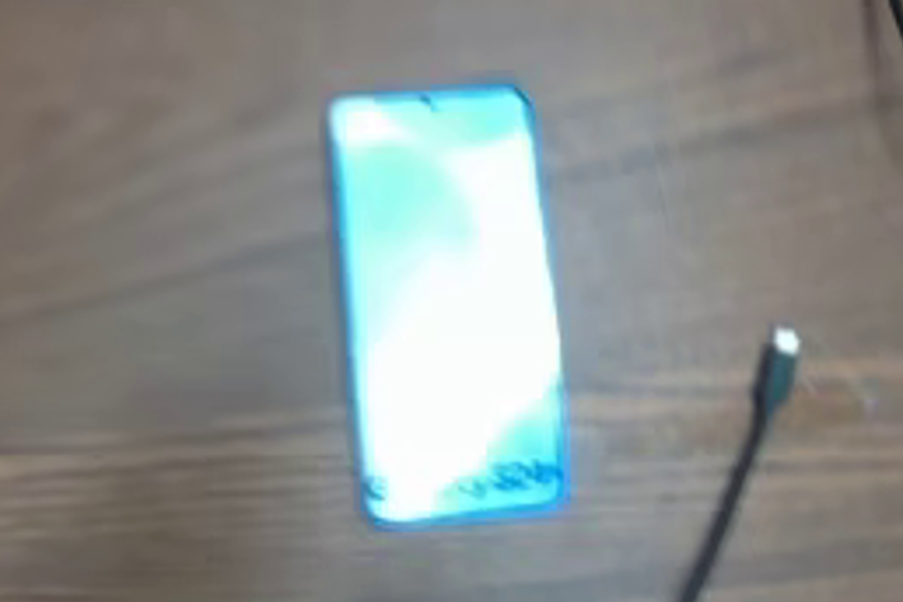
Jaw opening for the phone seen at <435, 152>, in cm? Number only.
7.9

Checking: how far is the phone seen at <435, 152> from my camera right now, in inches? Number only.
16.6

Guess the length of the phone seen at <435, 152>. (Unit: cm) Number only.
15.8

